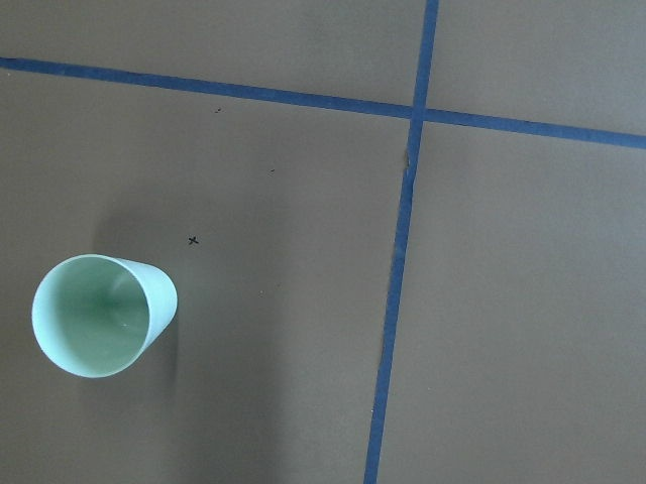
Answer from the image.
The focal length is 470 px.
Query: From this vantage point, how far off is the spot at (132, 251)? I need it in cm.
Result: About 37.6 cm
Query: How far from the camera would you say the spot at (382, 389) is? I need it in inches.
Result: About 14.8 in
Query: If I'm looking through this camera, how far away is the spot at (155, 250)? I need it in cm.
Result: About 37.6 cm
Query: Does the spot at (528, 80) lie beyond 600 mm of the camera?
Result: No
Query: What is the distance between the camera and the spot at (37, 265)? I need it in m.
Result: About 0.376 m
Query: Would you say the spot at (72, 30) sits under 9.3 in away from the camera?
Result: No
